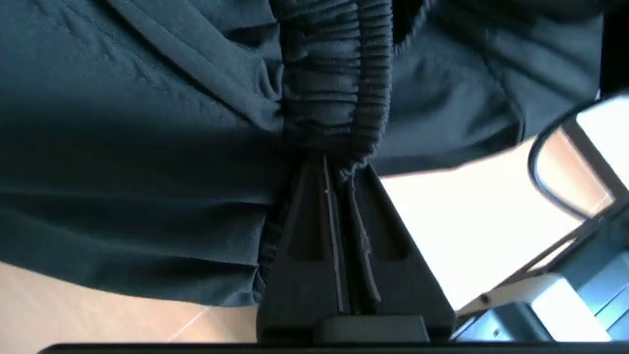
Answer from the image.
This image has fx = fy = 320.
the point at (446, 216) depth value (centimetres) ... 136.3
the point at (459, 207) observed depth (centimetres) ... 137.7
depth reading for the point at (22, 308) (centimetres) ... 105.7
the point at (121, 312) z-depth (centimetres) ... 110.0
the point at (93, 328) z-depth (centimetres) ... 108.3
